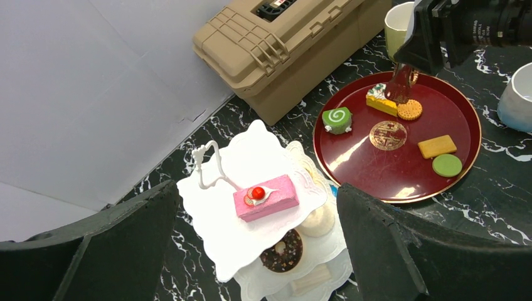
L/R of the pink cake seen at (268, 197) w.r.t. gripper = Right.
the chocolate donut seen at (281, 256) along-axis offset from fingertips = 0.049 metres.
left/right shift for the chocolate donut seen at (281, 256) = Right by 0.032 metres.
